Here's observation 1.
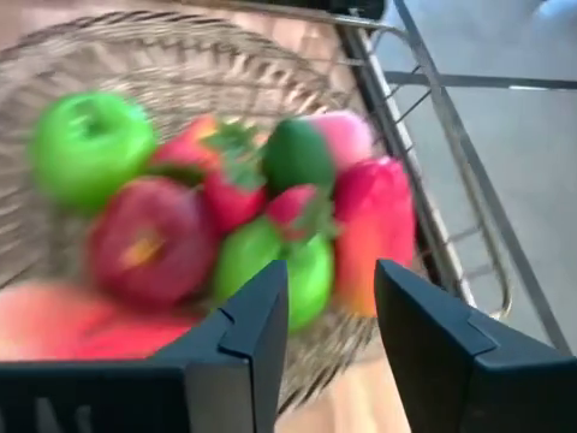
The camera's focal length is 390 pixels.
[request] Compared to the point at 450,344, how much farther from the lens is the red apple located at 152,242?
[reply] 6 inches.
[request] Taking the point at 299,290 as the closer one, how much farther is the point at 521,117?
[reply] 69 inches.
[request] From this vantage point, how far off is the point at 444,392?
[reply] 3 inches.
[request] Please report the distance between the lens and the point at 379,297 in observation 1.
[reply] 4 inches.
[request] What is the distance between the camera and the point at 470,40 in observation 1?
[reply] 83 inches.
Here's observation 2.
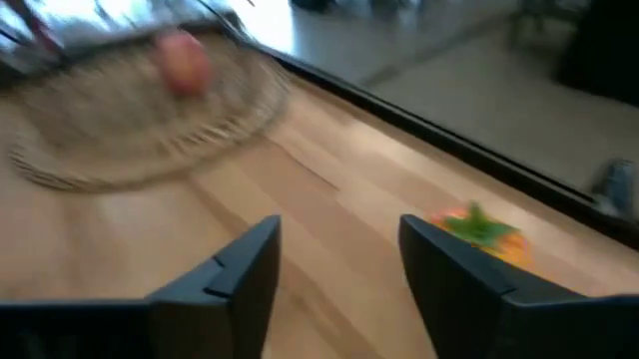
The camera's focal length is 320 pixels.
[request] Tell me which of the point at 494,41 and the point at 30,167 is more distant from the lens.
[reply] The point at 494,41.
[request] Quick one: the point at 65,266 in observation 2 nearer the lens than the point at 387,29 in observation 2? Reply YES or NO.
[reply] YES.
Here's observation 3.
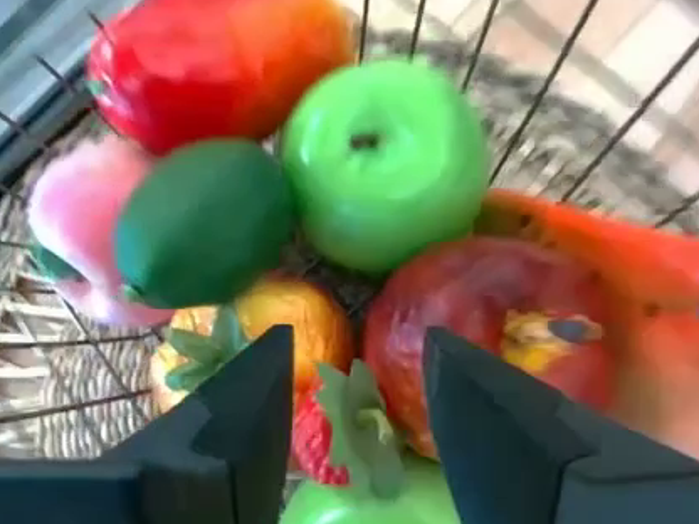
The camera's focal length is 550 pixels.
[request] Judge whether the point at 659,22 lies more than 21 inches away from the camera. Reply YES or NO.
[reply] NO.
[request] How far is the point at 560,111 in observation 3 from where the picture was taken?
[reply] 10 inches.
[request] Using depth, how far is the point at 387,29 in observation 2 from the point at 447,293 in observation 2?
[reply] 116 inches.
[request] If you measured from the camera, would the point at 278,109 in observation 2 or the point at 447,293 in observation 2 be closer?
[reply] The point at 447,293 in observation 2.
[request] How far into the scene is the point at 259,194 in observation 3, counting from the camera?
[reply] 6 inches.
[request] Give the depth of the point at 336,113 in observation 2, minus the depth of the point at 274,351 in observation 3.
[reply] 11 inches.
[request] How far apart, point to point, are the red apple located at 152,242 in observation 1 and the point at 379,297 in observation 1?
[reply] 6 inches.
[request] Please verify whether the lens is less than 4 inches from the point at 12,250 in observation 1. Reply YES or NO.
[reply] NO.
